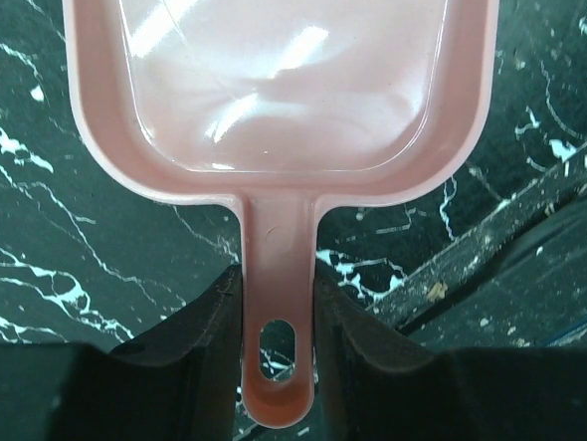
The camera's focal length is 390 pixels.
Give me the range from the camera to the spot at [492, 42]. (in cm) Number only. 12.8
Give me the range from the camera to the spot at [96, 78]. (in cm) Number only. 13.7
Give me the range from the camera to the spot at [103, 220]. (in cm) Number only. 19.9
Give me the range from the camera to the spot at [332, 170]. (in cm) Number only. 15.8
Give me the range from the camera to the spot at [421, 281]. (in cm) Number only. 21.8
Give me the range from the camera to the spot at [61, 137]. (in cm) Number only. 17.9
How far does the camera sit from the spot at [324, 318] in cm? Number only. 9.8
